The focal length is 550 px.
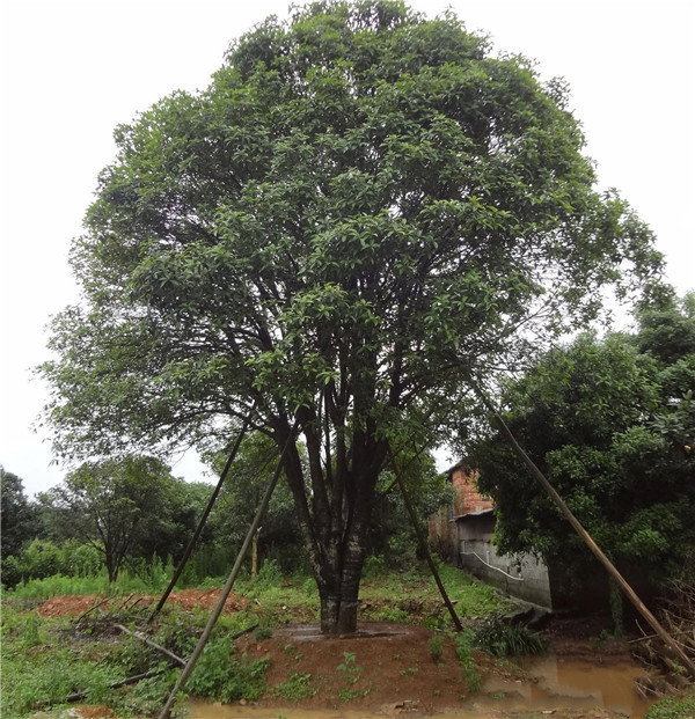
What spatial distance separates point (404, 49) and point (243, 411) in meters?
6.50

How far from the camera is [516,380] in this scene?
30.9 feet

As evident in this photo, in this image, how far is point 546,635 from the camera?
10898 millimetres

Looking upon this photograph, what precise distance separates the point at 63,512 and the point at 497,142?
776 inches

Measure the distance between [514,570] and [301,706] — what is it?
29.4 ft

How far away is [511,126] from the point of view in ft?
26.3

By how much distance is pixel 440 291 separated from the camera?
6859 millimetres

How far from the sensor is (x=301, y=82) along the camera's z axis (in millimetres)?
8648

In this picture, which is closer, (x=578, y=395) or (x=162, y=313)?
(x=162, y=313)

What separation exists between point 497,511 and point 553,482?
2393 millimetres

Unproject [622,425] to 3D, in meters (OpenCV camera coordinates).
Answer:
(5.25, 1.26, 10.58)

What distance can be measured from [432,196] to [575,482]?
241 inches

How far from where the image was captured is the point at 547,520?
1070 cm

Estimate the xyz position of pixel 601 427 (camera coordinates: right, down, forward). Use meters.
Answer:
(4.76, 1.28, 10.38)

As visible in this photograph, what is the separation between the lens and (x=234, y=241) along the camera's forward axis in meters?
6.87

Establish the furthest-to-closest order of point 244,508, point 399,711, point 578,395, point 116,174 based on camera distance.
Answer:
point 244,508
point 578,395
point 116,174
point 399,711

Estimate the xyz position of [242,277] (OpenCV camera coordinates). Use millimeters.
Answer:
(-1384, -1086, 7324)

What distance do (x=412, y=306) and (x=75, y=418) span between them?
5.76 meters

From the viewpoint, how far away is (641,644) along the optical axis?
9.04 metres

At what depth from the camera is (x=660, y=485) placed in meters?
9.87

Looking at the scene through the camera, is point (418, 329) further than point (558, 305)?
No

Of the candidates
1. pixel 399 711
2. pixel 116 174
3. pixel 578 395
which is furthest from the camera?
pixel 578 395

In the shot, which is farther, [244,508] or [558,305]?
[244,508]
